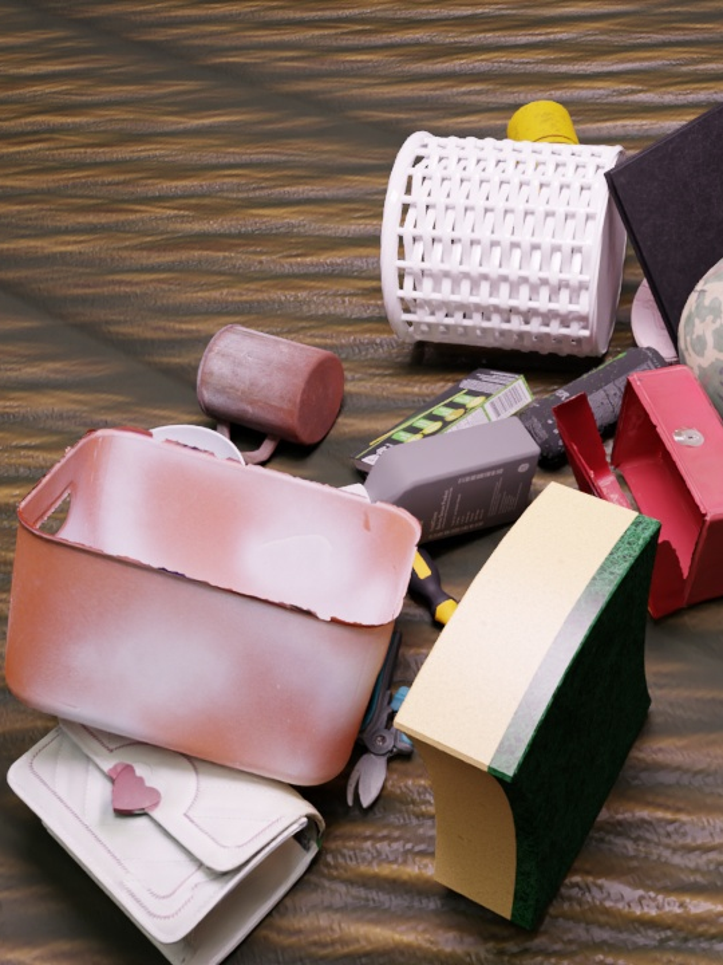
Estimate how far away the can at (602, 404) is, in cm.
106.9
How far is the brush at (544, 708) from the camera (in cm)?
79.4
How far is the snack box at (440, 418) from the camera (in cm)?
107.0
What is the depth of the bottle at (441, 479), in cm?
99.0
